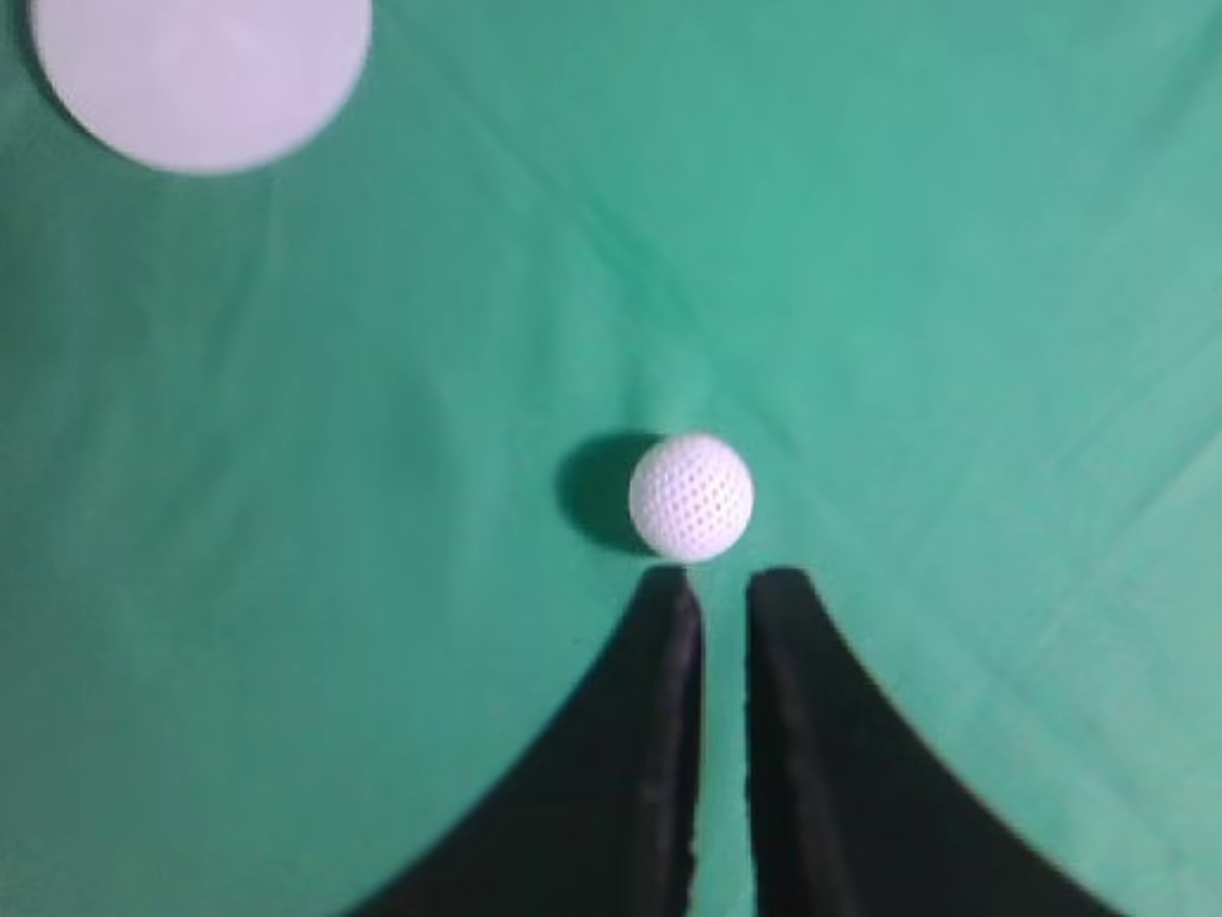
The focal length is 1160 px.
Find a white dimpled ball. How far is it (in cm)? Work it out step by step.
Pixel: (690, 484)
Edge pixels: (691, 434), (691, 560)
Span in pixels = 560 − 434 = 126 px
True span ≈ 4.1 cm
Distance from the camera = focal length × true span ÷ span in pixels = 1160 × 4.1 ÷ 126 = 37.7 cm
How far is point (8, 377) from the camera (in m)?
0.416
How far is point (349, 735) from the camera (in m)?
0.387
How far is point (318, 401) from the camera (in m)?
0.413
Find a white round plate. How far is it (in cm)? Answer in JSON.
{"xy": [202, 3], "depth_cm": 43.8}
